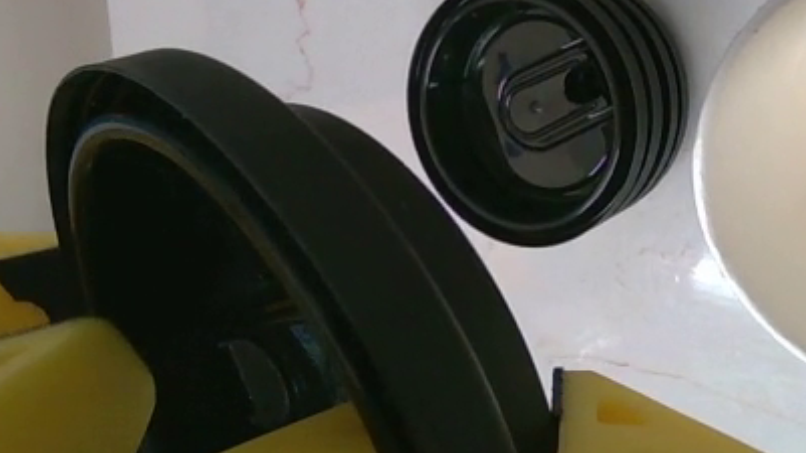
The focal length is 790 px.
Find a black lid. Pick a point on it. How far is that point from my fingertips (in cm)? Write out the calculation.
Where the fingertips would meet: at (491, 418), depth: about 9.4 cm
Black lid: at (549, 95), depth: about 26.5 cm
Forward = object depth - fingertip depth = 26.5 - 9.4 = 17.1 cm
Right of the fingertips: about 2.2 cm
Down from the fingertips: about -4.7 cm
Straight-line distance = sqrt(forward^2 + right^2 + down^2) = sqrt(17.1^2 + 2.2^2 + (-4.7)^2) = 17.9 cm
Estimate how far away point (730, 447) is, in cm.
7.4
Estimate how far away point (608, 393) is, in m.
0.086
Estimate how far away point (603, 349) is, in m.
0.323
